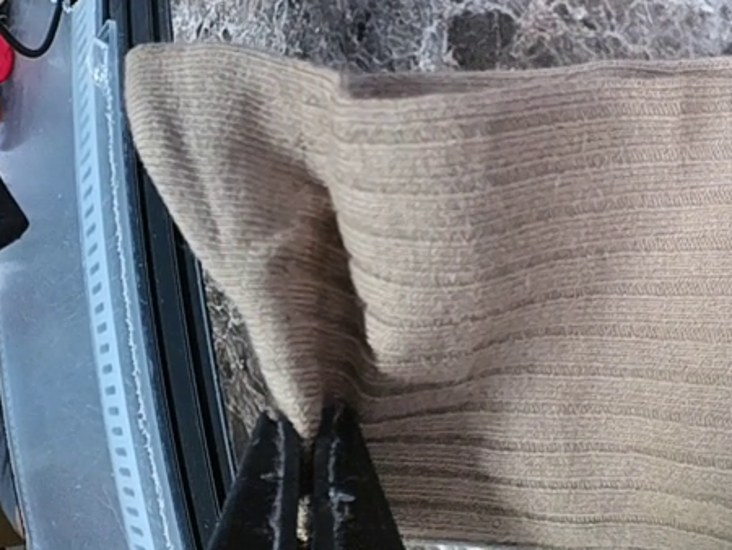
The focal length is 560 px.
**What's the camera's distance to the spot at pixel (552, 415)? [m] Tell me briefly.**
Roughly 0.088 meters.

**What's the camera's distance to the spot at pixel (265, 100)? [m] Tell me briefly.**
Roughly 0.082 meters.

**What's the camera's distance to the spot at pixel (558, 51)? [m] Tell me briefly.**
Roughly 0.100 meters.

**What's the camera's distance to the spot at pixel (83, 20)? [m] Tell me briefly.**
Roughly 0.291 meters.

